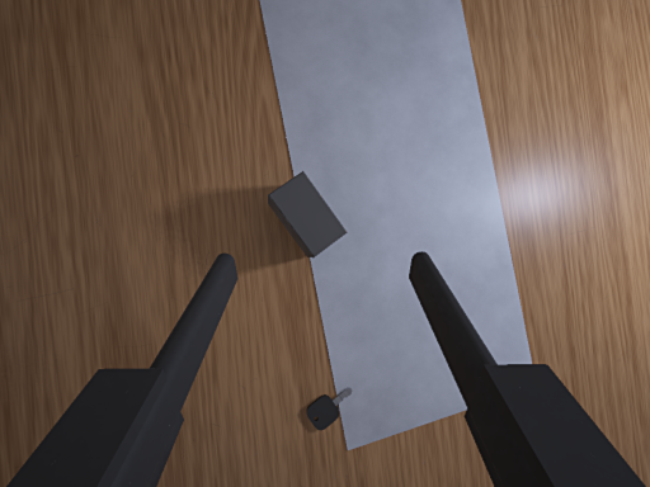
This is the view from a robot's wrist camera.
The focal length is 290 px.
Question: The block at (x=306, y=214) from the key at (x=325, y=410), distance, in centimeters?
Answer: 18.1 centimeters

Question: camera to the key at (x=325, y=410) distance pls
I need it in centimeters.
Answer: 26.6 centimeters

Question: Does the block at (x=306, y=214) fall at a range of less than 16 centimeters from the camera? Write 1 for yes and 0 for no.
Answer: 0

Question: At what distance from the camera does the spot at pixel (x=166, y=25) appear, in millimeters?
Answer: 257 millimeters

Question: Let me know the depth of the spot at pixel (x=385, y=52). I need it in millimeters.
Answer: 294 millimeters

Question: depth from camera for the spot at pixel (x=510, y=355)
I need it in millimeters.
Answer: 308 millimeters

